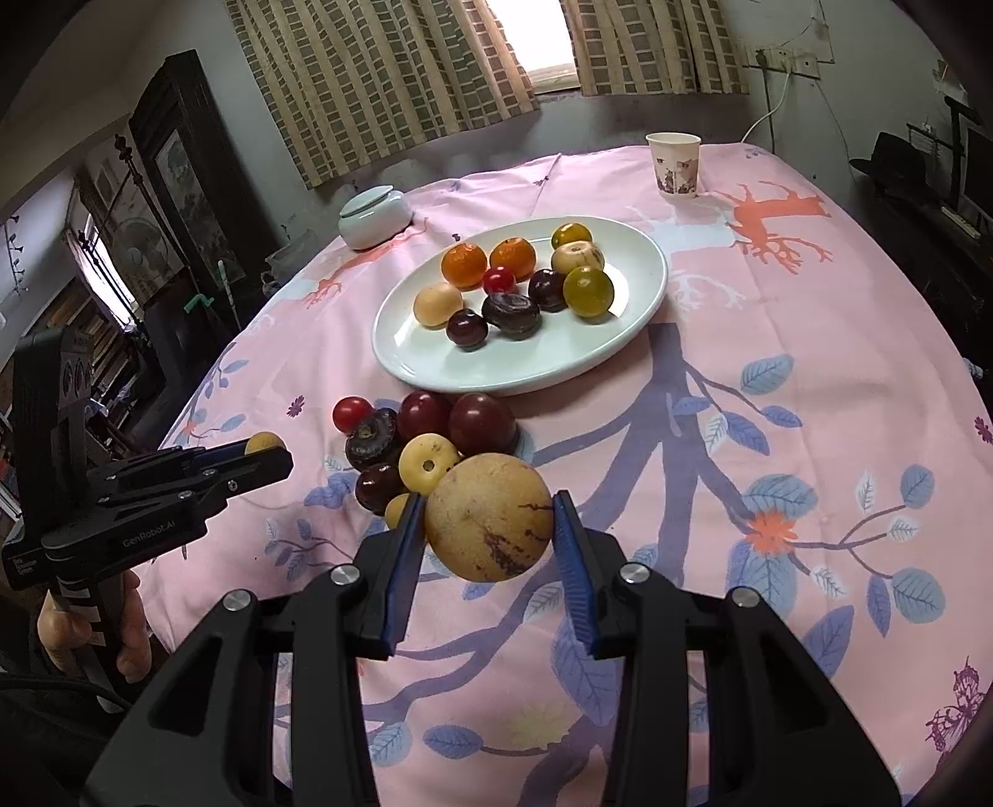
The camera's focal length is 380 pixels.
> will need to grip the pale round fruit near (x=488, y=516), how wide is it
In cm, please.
3.8 centimeters
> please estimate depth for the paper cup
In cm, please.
35.0 centimeters
